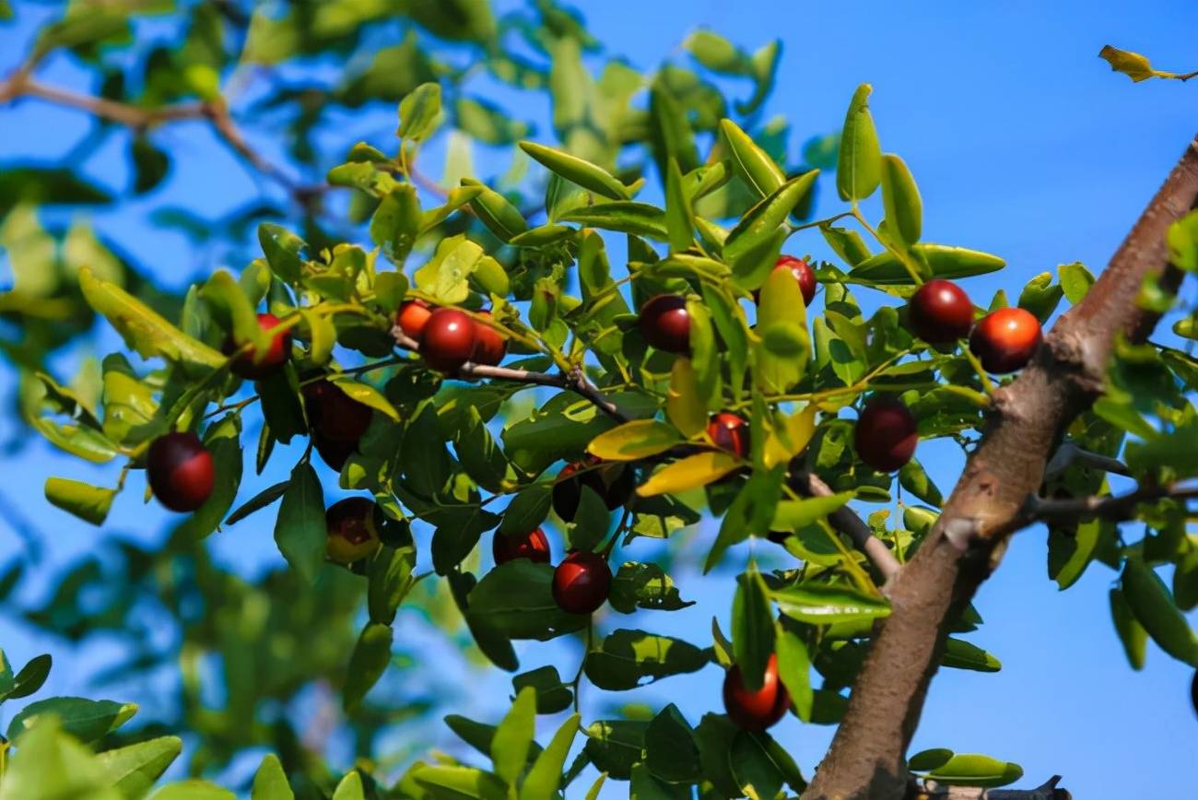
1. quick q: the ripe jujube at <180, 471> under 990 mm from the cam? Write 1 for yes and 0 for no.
1
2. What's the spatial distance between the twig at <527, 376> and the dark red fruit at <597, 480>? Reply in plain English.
Looks like 60 mm.
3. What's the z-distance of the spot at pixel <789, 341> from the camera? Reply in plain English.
I'd estimate 555 mm.
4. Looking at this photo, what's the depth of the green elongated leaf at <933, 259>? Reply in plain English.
Looks like 626 mm.
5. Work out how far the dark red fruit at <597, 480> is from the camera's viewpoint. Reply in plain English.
I'd estimate 659 mm.
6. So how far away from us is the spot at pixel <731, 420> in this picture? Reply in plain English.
Roughly 576 mm from the viewpoint.
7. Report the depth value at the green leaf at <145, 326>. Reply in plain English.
Around 550 mm.
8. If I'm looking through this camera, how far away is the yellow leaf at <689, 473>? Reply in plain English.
Approximately 555 mm.
